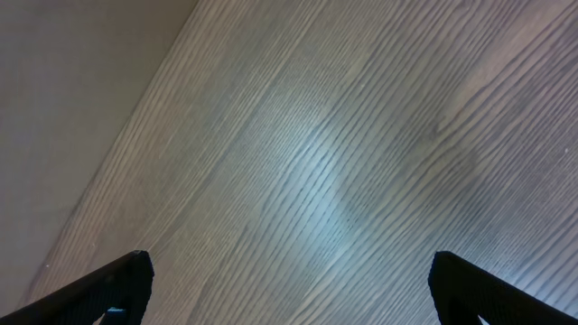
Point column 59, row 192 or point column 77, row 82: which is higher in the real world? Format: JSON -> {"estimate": "point column 77, row 82"}
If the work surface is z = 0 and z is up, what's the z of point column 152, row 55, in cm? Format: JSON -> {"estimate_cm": 2.0}
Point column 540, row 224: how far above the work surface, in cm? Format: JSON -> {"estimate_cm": 0.0}
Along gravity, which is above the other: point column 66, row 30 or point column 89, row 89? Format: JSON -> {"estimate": "point column 66, row 30"}
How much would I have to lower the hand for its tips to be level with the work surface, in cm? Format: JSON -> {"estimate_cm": 28.8}
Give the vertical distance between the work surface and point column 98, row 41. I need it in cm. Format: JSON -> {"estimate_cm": 10.2}
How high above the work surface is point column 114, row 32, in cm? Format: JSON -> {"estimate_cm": 8.9}
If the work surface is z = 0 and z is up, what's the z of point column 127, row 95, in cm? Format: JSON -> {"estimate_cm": 2.2}
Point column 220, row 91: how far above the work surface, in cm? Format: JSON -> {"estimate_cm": 0.0}
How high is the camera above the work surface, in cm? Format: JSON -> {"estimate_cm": 38.0}
